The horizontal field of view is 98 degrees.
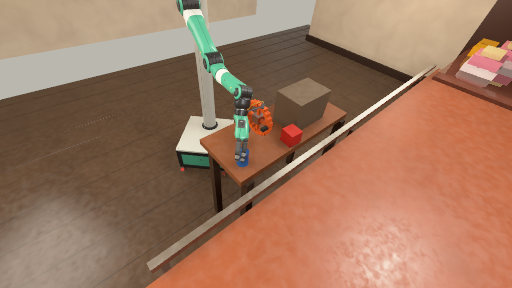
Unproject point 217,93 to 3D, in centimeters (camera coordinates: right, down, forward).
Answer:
(-55.7, -73.1, 323.0)

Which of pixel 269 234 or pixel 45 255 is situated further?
pixel 45 255

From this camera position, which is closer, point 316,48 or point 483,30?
point 483,30

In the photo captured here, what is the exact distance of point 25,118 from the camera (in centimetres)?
258.0

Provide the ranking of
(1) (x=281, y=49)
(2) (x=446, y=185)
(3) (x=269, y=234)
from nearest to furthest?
(3) (x=269, y=234) → (2) (x=446, y=185) → (1) (x=281, y=49)

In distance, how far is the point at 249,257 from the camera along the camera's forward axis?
0.803 meters

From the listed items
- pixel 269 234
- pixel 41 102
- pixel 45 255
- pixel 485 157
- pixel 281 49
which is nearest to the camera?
pixel 269 234

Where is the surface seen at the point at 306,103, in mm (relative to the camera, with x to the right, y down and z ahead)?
(295, -236, 1302)

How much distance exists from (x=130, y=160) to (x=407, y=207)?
2.316 meters

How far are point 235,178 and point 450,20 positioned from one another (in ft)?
13.154

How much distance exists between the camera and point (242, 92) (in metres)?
0.986

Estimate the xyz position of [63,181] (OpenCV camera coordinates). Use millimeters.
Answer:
(-1749, 341, 2027)

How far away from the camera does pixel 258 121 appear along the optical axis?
124.7cm

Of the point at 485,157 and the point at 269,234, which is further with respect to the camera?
the point at 485,157

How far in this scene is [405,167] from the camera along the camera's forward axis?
1.172 metres

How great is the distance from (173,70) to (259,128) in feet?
9.466

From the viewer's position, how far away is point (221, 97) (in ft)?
10.381

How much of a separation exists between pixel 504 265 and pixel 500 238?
125mm

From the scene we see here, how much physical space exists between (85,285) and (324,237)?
163.1 cm

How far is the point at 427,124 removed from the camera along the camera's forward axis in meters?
1.459

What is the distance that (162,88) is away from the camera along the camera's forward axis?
3223mm

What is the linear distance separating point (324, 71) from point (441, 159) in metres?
3.071

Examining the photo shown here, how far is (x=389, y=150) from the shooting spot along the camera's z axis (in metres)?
1.257
